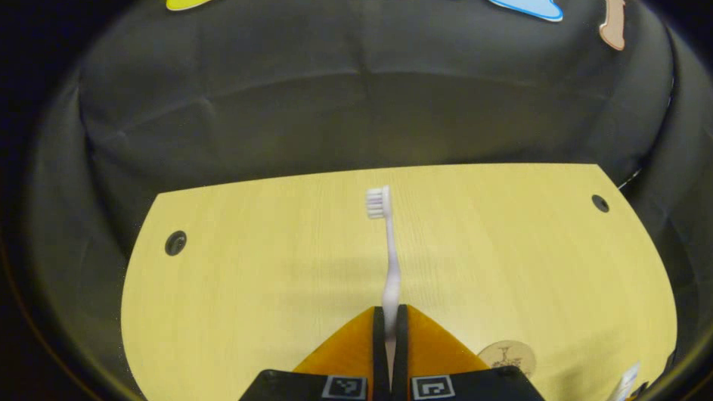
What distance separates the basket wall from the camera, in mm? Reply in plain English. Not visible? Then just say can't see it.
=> can't see it
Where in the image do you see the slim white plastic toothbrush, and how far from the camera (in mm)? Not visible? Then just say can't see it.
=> x=392, y=290, 141 mm
